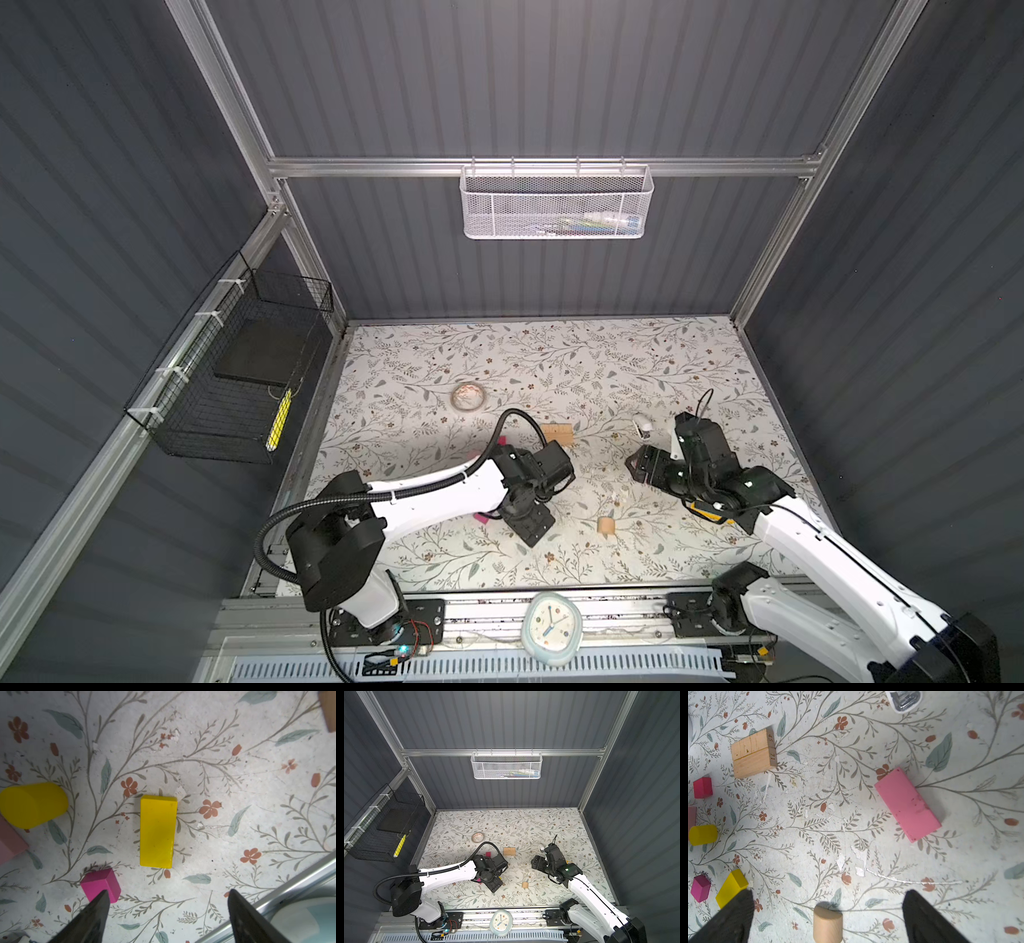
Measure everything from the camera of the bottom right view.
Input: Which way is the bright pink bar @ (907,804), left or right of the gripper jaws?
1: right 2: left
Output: 1
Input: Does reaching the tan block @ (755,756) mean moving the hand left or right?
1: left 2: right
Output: 1
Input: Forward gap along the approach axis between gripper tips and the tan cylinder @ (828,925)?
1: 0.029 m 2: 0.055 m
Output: 2
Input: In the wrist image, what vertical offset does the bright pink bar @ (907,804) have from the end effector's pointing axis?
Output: up 0.008 m
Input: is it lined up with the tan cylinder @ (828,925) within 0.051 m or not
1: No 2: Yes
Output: 1
